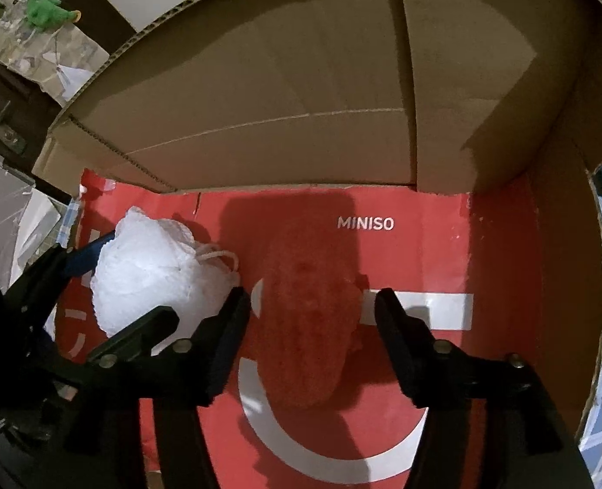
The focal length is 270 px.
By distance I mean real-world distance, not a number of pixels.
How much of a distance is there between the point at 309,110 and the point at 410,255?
0.10 metres

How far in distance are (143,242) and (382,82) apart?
0.506 feet

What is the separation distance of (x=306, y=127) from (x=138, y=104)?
95mm

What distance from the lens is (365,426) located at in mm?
128

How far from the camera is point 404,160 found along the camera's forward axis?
0.13 meters

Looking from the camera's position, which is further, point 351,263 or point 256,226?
point 256,226

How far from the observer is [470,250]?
0.439 ft

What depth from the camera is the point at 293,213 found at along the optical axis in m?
0.18

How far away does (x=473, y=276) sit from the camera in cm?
13.0

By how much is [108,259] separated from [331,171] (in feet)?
0.51

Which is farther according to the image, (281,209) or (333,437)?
(281,209)

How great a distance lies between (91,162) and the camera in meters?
0.19

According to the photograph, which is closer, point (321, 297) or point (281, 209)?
point (321, 297)

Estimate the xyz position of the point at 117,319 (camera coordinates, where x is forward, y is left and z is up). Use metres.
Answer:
(0.137, 0.117, -0.050)

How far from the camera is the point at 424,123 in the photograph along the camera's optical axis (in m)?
0.10

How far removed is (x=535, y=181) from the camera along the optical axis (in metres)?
0.09

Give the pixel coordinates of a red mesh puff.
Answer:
(308, 321)

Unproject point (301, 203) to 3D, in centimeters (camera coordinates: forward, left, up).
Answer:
(18.2, 0.0, 2.8)
